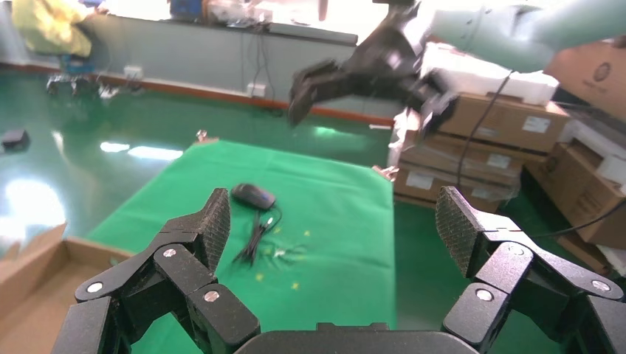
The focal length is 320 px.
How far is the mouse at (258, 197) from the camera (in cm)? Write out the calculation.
Physical span ≈ 9.2 cm
Endpoints: (232, 188), (273, 203)
Apparent span = √((273 − 232)² + (203 − 188)²) = 44 px
Distance from the camera = focal length × physical span ÷ apparent span = 320 × 9.2 ÷ 44 = 66.9 cm
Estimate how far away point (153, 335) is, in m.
0.436
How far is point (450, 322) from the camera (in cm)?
7.7
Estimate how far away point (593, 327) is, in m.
0.083
